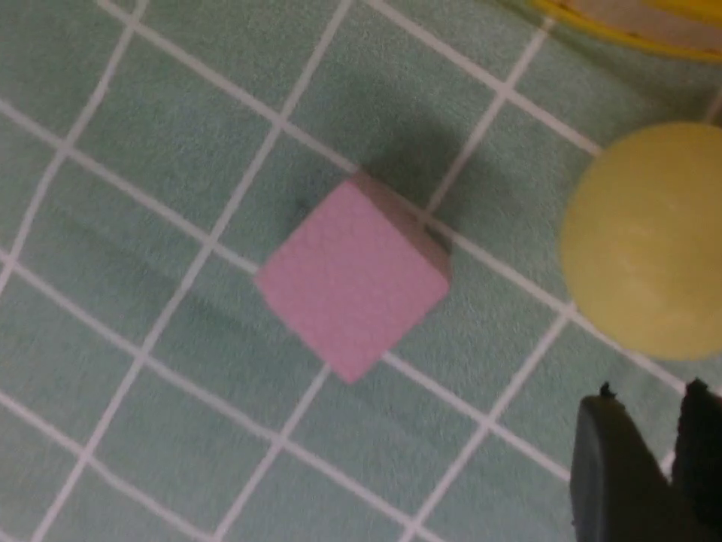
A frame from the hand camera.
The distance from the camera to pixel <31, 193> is 23.7 cm.
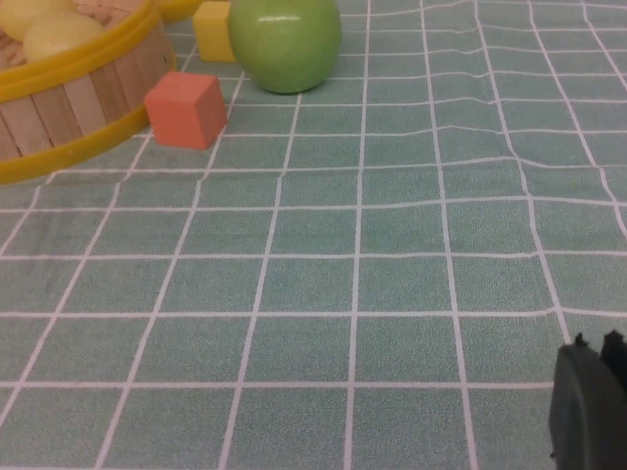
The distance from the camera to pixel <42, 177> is 40.2 cm.
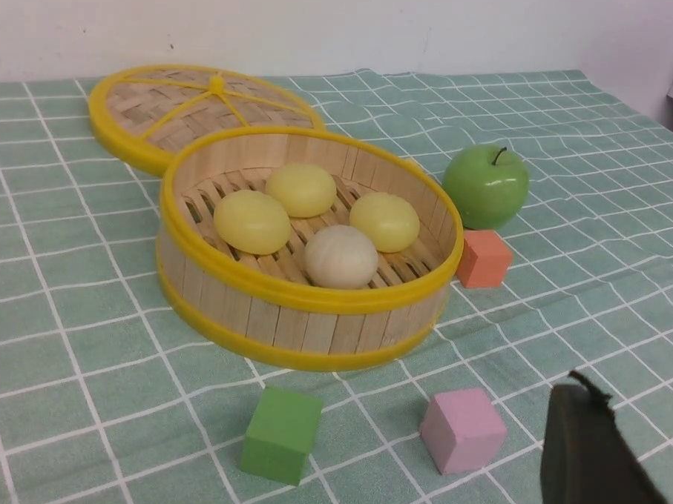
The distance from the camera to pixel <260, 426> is 35.0 cm.
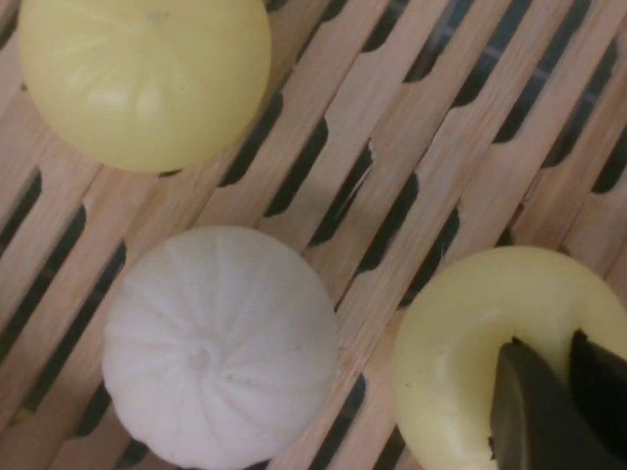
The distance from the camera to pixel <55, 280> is 15.6 cm.
